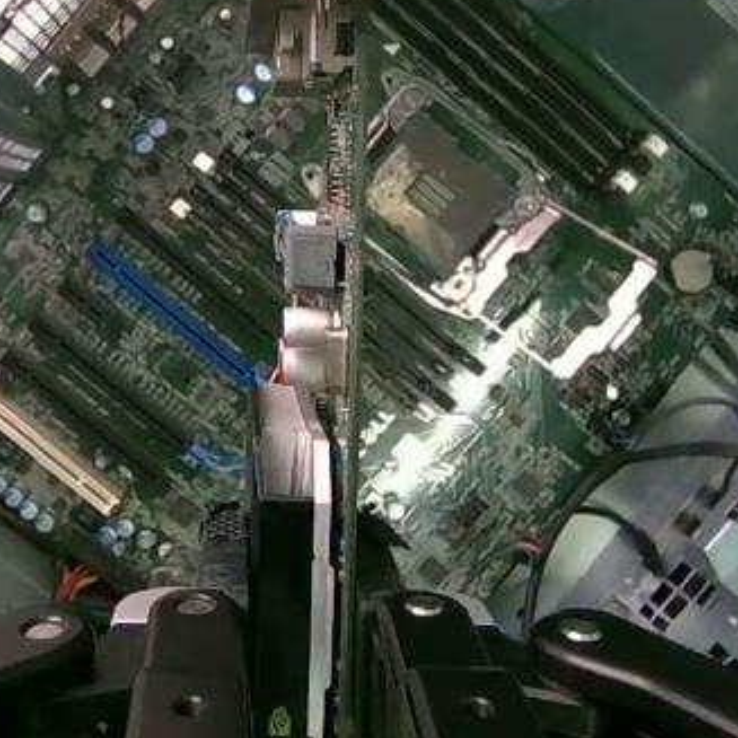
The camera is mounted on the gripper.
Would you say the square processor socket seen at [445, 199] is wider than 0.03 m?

Yes

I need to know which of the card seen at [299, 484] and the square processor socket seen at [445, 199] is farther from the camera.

The square processor socket

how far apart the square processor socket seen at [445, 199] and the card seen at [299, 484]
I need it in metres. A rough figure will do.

0.28 m

